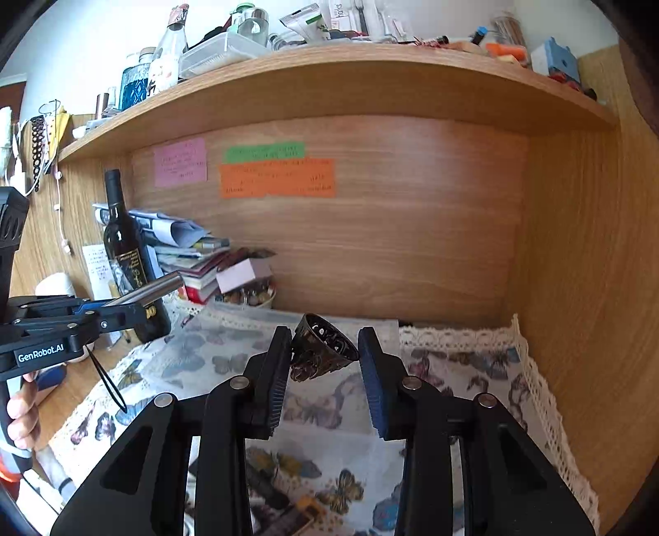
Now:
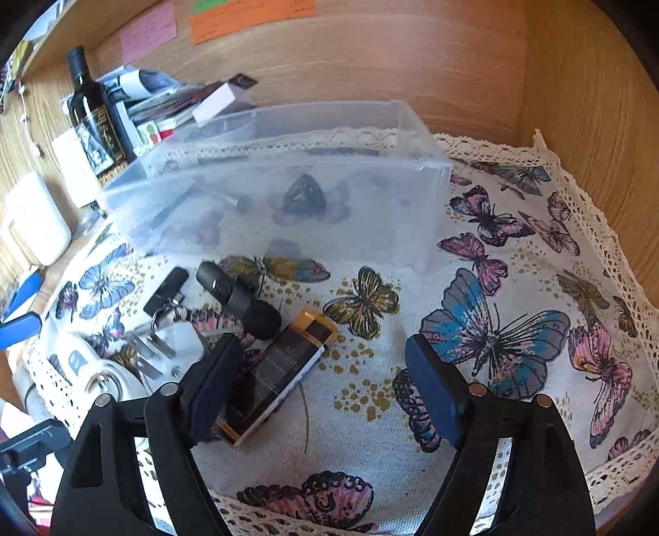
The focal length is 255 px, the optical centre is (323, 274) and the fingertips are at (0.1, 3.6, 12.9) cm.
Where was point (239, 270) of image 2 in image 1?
[260, 462]
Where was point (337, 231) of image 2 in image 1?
[330, 436]
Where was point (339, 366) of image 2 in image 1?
[322, 527]
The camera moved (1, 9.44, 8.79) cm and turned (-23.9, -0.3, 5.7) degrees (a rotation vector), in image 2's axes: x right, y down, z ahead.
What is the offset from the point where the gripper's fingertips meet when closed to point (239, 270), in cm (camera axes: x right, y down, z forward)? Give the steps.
Same point in image 1: (260, 462)
Lens distortion: too large to triangulate
Estimated depth ~ 16.6 cm
Right of the camera = (x - centre x) * depth / focal length = (239 - 323) * 16.6 / 255 = -5.5 cm
Down from the camera = (y - centre y) * depth / focal length = (270 - 274) * 16.6 / 255 = -0.3 cm
Offset = (right, down, depth) - fingertips = (-5.5, -0.3, 16.6) - (0.1, 3.6, 12.9) = (-5.6, -3.9, 3.7) cm
If I closed now, would that point be between the fingertips? no
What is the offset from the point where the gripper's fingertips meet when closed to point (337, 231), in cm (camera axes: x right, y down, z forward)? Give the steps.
Same point in image 1: (330, 436)
Lens distortion: too large to triangulate
Estimated depth ~ 14.6 cm
Right of the camera = (x - centre x) * depth / focal length = (337 - 323) * 14.6 / 255 = 0.8 cm
Down from the camera = (y - centre y) * depth / focal length = (231 - 274) * 14.6 / 255 = -2.5 cm
Offset = (right, down, depth) - fingertips = (0.8, -2.5, 14.6) - (0.1, 3.6, 12.9) = (0.7, -6.1, 1.7) cm
If I closed now, would that point be between the fingertips? no
